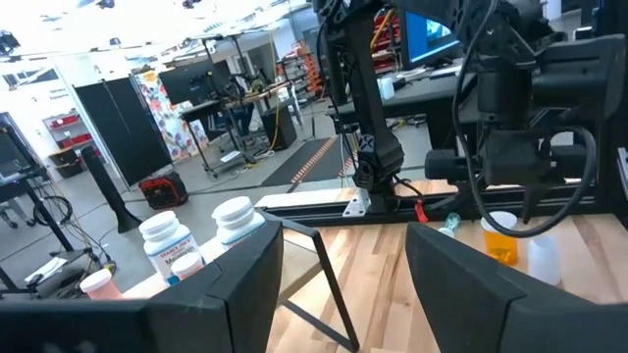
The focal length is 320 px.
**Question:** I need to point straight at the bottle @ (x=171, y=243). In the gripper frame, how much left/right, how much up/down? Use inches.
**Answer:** 6.7 in left / 5.1 in down

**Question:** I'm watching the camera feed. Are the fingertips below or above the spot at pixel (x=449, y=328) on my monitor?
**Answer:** above

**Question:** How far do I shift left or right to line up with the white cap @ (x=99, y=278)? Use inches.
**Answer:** 9.0 in left

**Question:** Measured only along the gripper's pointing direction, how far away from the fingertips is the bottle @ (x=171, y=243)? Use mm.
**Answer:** 205 mm

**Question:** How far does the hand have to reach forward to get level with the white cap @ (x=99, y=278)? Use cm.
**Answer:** 16.5 cm

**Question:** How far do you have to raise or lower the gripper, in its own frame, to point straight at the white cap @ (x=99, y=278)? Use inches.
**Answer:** 5.8 in down

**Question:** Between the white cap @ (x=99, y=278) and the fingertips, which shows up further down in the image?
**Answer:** the white cap @ (x=99, y=278)

